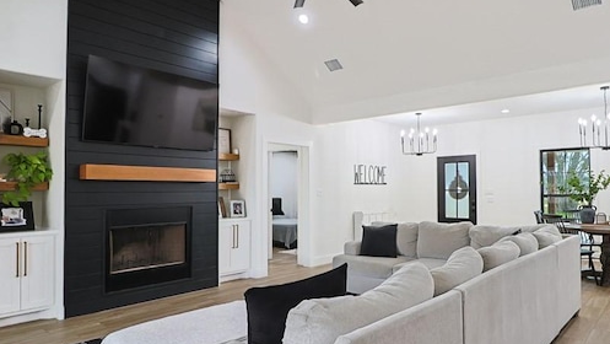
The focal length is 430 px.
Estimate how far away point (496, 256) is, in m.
2.76
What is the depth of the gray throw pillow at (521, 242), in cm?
330.3
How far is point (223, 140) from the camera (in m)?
6.42
